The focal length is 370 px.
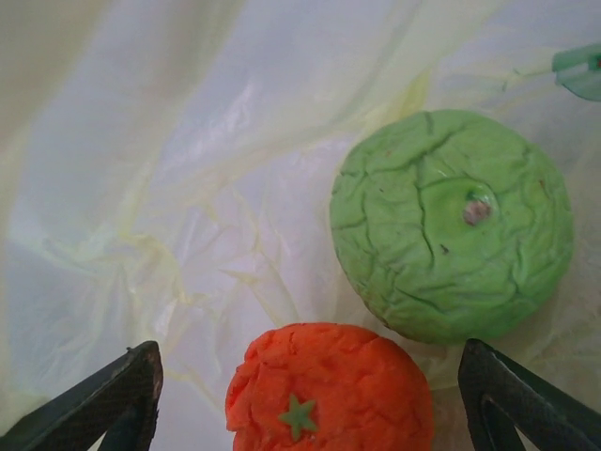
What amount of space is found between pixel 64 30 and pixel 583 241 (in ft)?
1.556

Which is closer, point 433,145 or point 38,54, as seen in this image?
point 433,145

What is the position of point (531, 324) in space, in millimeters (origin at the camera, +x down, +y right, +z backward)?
(32, 75, -119)

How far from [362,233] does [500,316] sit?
4.1cm

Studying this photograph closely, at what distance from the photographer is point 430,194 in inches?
3.73

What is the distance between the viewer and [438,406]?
12.2 cm

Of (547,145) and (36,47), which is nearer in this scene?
(547,145)

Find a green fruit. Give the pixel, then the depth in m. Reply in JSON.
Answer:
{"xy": [451, 225], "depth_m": 0.091}

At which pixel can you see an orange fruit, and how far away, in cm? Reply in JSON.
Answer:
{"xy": [329, 390], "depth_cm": 10.3}

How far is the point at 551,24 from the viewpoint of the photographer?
16.5 centimetres

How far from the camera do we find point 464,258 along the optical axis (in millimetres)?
88

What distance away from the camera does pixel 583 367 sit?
10.6 cm

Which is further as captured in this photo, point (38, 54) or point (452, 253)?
point (38, 54)

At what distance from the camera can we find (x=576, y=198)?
130 mm

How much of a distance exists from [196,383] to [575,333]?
0.176 m

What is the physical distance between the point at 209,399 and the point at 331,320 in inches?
3.16

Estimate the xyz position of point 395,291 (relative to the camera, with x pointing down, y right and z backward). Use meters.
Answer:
(0.018, 0.025, -0.101)

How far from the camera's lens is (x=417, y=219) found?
9.7cm

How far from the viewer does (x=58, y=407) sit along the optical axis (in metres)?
0.062
